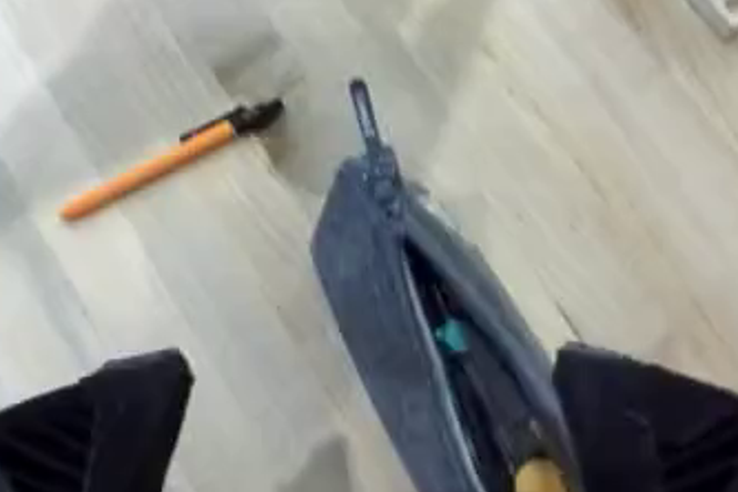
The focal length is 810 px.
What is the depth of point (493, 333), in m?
0.40
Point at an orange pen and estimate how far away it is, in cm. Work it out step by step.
Location: (211, 136)
Edge pixels: (63, 209), (282, 102)
Size in the image = √((282 − 63)² + (209 − 102)²) = 244 px
True size ≈ 14.3 cm
Depth = focal length × true size ÷ size in the image = 810 × 14.3 ÷ 244 = 47.5 cm
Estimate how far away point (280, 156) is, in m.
0.48
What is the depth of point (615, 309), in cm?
45.5
